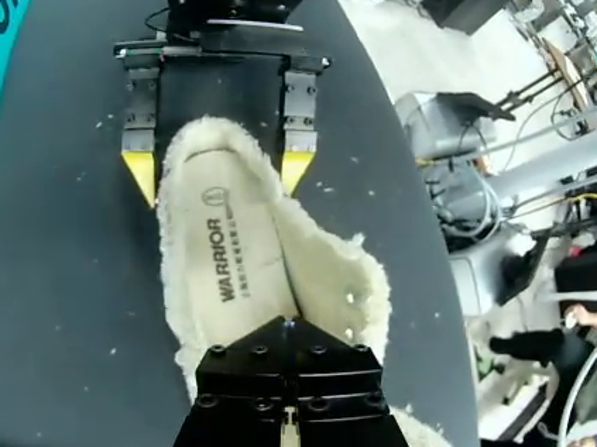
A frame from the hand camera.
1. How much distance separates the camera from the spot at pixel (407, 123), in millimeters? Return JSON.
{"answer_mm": 908}
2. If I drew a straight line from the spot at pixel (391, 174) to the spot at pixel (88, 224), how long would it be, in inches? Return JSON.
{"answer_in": 10.0}
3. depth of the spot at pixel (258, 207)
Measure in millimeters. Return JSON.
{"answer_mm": 189}
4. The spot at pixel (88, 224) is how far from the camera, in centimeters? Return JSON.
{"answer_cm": 17.2}
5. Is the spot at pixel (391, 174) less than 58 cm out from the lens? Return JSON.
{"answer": true}
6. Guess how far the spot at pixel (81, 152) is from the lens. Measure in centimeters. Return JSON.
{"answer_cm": 17.7}
